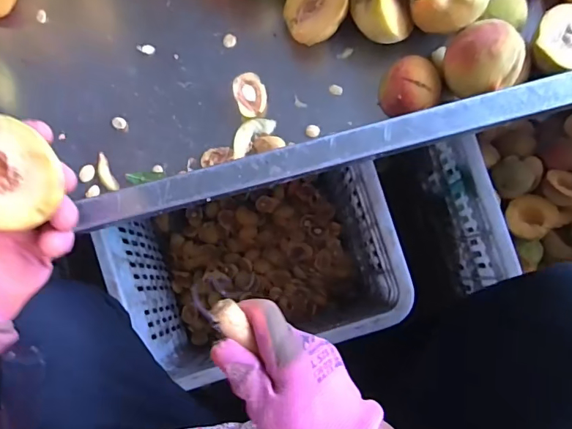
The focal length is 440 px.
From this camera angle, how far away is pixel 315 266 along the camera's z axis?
29.74 inches

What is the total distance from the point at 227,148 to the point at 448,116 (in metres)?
0.198

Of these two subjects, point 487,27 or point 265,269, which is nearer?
point 487,27

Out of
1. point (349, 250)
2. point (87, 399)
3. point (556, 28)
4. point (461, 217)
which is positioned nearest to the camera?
point (87, 399)

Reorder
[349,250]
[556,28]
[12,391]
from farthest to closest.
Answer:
[349,250], [556,28], [12,391]

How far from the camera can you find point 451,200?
67.6 cm

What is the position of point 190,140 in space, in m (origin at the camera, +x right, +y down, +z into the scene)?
(-0.095, -0.071, 0.444)

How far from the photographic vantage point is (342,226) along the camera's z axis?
0.764m

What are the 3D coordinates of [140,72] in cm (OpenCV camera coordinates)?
(-14.7, -13.9, 45.7)

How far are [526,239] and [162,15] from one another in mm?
572

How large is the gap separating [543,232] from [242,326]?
1.811 feet

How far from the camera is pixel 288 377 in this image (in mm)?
299

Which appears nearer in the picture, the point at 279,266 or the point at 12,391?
the point at 12,391

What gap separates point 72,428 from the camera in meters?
0.364

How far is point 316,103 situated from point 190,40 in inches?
5.53

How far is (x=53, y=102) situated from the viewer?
0.449 meters

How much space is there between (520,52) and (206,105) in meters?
0.278

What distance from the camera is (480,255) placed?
0.637 meters

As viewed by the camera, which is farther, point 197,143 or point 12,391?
point 197,143

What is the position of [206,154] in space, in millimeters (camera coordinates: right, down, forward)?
(-79, -56, 435)

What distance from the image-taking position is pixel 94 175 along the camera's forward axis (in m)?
0.436

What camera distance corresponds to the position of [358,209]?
62.1cm

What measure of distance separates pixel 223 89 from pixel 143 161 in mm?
106
